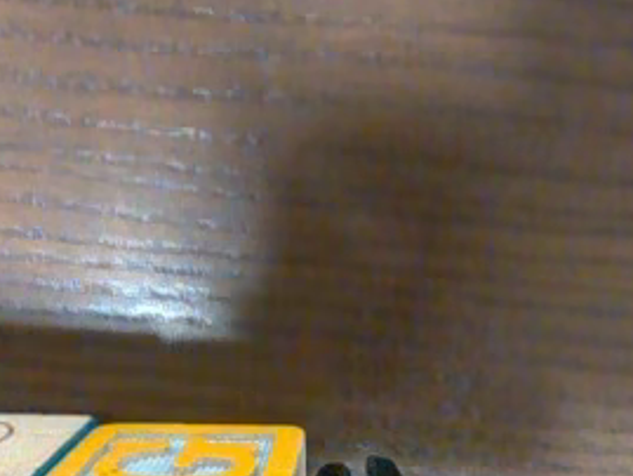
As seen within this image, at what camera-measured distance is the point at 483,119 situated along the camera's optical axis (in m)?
0.104

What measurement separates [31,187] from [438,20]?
0.201 feet

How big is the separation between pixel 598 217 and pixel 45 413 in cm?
8.3

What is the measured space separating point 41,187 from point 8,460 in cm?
3.8

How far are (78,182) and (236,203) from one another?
0.88 inches

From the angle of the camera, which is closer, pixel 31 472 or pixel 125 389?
pixel 31 472

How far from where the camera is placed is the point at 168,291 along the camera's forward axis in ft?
0.356

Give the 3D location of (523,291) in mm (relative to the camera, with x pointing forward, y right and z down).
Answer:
(105, 29, 7)

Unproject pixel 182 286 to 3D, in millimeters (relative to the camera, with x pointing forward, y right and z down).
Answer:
(108, -19, 7)

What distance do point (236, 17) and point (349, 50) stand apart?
0.053ft

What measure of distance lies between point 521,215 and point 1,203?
7.3 cm

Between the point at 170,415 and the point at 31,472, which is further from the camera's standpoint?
the point at 170,415

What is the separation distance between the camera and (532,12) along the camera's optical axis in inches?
4.01

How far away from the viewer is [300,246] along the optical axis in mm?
107

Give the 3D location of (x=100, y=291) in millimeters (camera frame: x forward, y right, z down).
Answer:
(109, -31, 8)

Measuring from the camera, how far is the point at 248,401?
10.9 centimetres

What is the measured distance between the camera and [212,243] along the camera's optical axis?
0.107 metres

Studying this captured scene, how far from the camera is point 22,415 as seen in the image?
11.0cm

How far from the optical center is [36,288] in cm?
11.0

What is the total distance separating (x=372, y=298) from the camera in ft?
0.349
